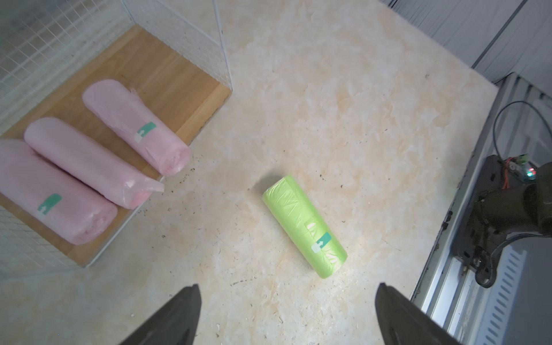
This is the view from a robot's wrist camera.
the green roll width (real) - 4.7cm
